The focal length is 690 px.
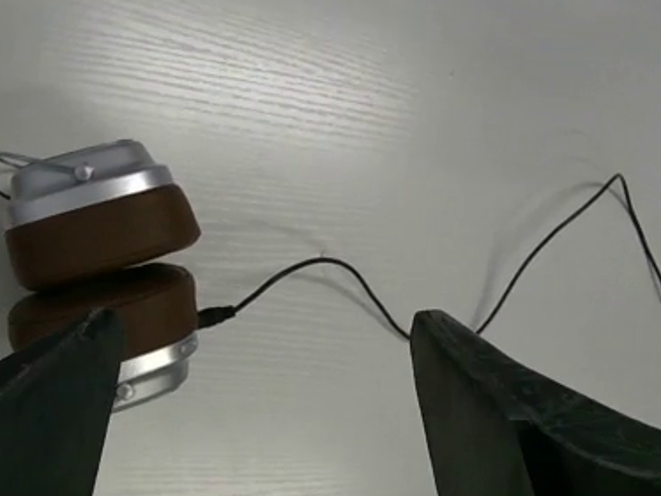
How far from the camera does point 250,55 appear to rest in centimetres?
34.6

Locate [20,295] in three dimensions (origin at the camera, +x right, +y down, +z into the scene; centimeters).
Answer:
(-13.8, 2.1, 29.8)

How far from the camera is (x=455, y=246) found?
40.9cm

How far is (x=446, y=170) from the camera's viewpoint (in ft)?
1.327

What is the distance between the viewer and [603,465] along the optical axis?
0.064 m

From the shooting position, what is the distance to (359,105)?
14.82 inches

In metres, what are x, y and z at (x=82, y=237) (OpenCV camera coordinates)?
(-0.090, -0.004, 0.244)

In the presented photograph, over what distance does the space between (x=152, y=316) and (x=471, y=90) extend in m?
0.246

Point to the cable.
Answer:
(322, 260)

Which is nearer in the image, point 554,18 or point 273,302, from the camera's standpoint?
point 273,302

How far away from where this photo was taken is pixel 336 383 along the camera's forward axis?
1.229 ft

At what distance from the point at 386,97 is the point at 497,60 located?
0.084 meters

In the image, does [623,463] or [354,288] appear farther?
[354,288]

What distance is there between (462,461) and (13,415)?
0.220 feet

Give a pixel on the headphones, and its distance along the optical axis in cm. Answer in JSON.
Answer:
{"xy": [101, 230], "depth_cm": 24.6}

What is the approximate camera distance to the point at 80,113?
12.13 inches

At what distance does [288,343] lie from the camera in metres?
0.361

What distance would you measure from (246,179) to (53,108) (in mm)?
97

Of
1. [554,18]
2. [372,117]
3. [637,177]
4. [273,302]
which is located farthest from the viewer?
[637,177]
